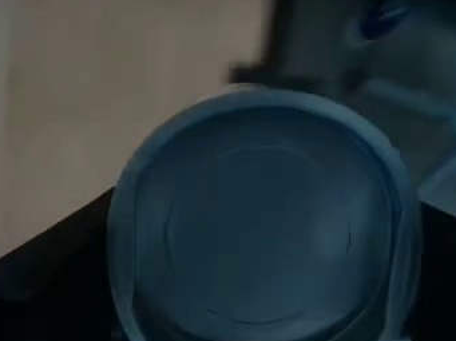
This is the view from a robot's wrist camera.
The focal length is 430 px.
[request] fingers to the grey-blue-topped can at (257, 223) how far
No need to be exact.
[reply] Around 2 cm
